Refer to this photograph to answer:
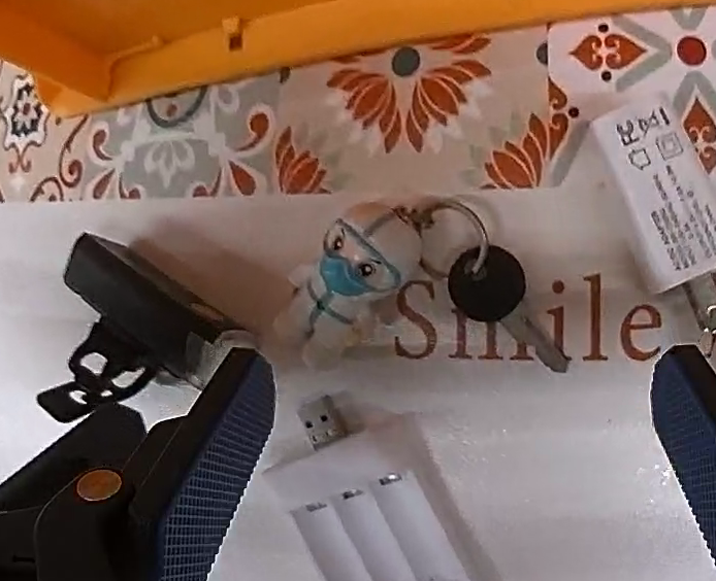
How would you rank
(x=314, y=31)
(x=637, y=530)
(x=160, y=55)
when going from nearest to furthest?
(x=637, y=530), (x=314, y=31), (x=160, y=55)

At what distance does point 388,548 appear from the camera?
0.624 feet

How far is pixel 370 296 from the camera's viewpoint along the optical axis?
180 millimetres

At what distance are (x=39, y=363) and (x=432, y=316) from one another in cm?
17.4

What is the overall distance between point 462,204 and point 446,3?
0.201 ft

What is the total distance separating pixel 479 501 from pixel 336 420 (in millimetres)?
51

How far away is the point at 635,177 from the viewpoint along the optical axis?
0.456 ft

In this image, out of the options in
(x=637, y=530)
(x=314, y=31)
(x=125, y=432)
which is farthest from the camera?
(x=314, y=31)

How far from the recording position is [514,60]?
0.603ft

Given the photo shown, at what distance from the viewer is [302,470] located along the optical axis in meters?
0.190

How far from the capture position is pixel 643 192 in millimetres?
138

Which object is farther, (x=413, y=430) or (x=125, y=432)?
(x=413, y=430)

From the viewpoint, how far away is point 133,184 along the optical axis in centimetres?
23.4

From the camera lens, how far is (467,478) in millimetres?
188

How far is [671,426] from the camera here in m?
0.101

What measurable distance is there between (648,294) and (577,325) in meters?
0.023

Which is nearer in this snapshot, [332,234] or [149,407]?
[332,234]

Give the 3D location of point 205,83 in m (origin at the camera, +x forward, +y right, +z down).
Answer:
(0.210, -0.055, -0.070)

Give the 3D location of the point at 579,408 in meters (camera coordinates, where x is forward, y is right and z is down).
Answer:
(0.176, 0.063, 0.036)

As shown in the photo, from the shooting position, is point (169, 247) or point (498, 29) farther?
point (169, 247)

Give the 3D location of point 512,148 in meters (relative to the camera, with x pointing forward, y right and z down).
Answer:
(0.184, 0.046, -0.042)

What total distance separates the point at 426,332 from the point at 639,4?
117 mm

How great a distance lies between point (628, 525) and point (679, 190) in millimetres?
103
